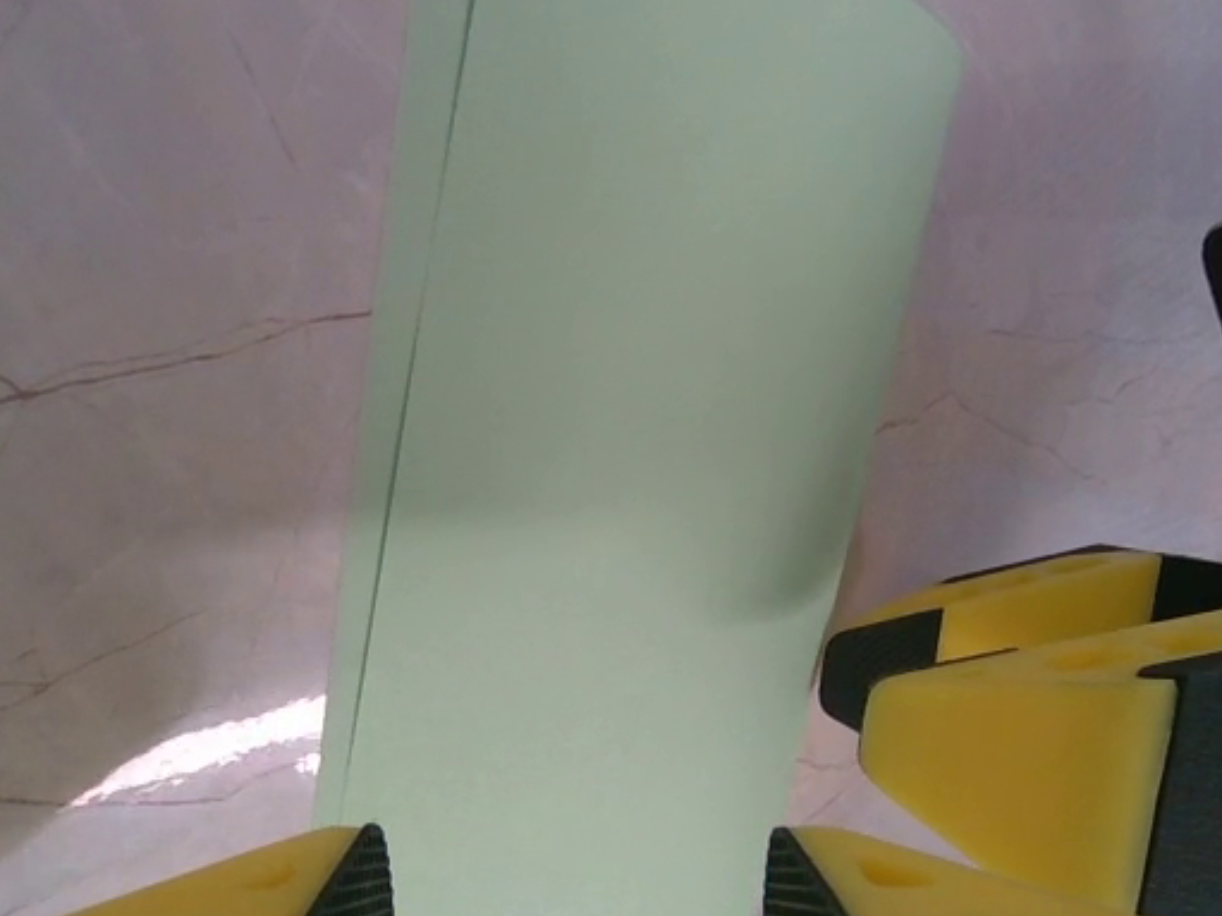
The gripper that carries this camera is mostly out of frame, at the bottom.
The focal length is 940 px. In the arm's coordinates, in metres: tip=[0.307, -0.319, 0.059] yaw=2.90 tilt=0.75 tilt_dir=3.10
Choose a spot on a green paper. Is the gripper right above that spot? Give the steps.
Green paper: pixel (668, 159)
Where the gripper would land: (369, 726)
Gap right in the image: about 0.050 m
Gap up in the image: about 0.069 m
Image right, in the arm's axes = (cos(yaw), sin(yaw)) = (cos(2.90), sin(2.90)) = (-0.971, 0.239)
Image up, in the arm's axes = (-sin(yaw), cos(yaw)) = (-0.239, -0.971)
Move = gap right * image right + gap up * image up = 0.050 * (-0.971, 0.239) + 0.069 * (-0.239, -0.971) = (-0.065, -0.055) m
New position = tip + move = (0.307, -0.319) + (-0.065, -0.055) = (0.242, -0.374) m
Distance to move = sqrt((-0.065)^2 + (-0.055)^2) = 0.085 m
Lined up (within 0.02 m)? 0.085 >= 0.02, so no
